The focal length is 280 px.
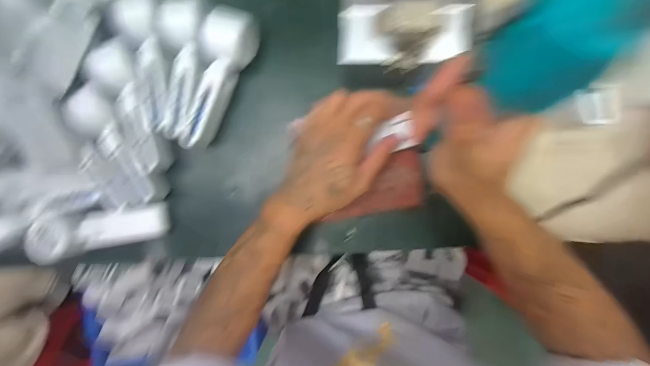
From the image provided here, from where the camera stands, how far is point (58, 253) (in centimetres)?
36.6

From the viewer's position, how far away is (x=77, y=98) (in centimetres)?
33.0

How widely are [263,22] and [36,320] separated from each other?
97.9cm

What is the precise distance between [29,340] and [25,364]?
0.073 m

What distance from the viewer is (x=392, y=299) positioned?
474mm

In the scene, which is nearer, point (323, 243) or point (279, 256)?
point (279, 256)

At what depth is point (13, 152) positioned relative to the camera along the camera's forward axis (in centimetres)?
36.4

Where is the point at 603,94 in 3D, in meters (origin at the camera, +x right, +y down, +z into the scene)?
(0.300, -0.095, 0.296)

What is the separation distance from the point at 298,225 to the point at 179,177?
0.198 metres

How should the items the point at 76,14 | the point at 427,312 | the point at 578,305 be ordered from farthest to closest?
the point at 427,312 → the point at 76,14 → the point at 578,305

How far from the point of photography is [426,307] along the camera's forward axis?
467mm

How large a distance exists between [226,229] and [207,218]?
44 mm

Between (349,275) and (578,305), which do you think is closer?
(578,305)

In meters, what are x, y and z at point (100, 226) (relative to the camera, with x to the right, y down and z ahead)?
(-0.304, 0.059, 0.373)

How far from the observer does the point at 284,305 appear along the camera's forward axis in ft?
1.745

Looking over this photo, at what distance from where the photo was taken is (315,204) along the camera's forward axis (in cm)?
28.4

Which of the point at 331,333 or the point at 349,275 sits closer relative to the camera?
the point at 331,333

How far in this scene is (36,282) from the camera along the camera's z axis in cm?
72.1

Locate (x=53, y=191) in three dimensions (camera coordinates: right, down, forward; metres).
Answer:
(-0.350, 0.011, 0.354)

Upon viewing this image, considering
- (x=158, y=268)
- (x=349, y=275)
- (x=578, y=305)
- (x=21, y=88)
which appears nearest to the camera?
(x=578, y=305)

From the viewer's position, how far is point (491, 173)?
8.26 inches

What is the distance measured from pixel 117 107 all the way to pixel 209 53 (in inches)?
5.32

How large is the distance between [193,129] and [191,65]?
0.077 metres
